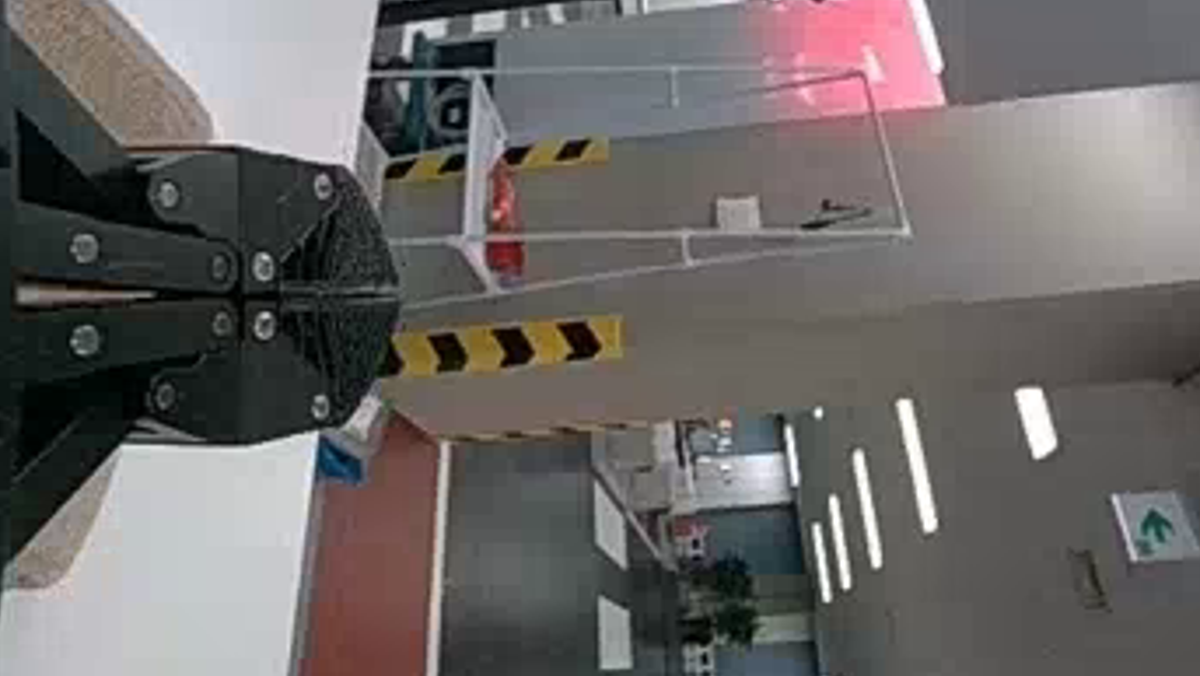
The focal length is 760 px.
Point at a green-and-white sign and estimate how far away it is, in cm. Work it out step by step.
Position in the image: (1156, 527)
Endpoints: (1119, 530), (1196, 522)
Span in the image = √((1196 − 1119)² + (530 − 522)²) = 77 px
Real span ≈ 25.1 cm
Depth = focal length × real span / span in the image = 760 × 25.1 / 77 = 247.7 cm
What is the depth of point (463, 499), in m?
3.25
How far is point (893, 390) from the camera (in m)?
2.60
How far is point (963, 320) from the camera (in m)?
2.12
